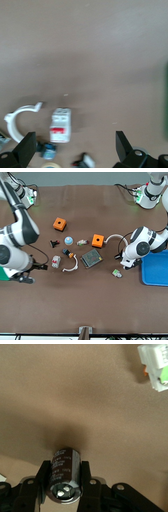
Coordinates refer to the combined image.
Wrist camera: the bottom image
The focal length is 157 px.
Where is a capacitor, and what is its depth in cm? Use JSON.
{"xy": [65, 474], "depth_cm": 12.7}
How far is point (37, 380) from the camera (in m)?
0.13
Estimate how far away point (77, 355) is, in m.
0.12
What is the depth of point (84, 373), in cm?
12.7
